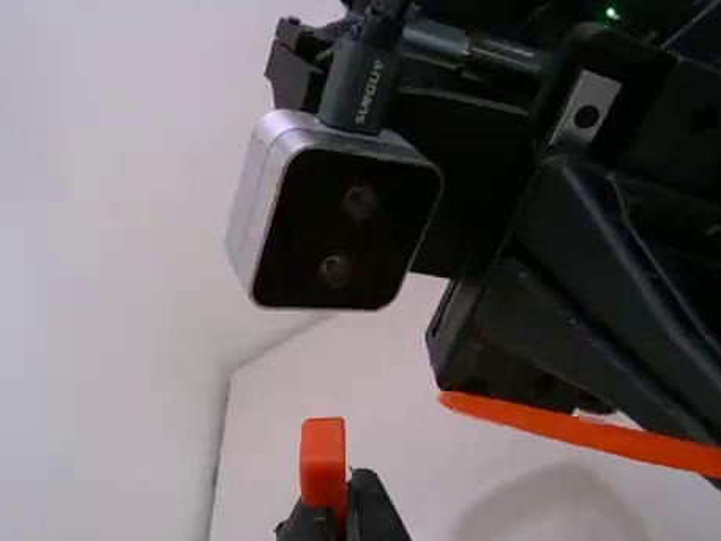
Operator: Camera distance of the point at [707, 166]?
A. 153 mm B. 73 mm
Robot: A
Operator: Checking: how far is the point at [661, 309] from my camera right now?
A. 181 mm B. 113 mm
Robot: B
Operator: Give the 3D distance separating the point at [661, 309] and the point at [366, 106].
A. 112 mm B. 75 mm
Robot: B
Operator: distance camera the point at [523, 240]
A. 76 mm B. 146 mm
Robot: B
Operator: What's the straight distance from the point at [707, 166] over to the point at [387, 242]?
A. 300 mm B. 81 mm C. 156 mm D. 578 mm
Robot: B
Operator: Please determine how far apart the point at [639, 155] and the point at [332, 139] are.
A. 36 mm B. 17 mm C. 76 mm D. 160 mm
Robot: C
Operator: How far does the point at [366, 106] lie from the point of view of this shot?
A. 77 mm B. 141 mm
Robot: B
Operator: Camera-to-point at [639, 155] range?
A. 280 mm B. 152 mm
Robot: B
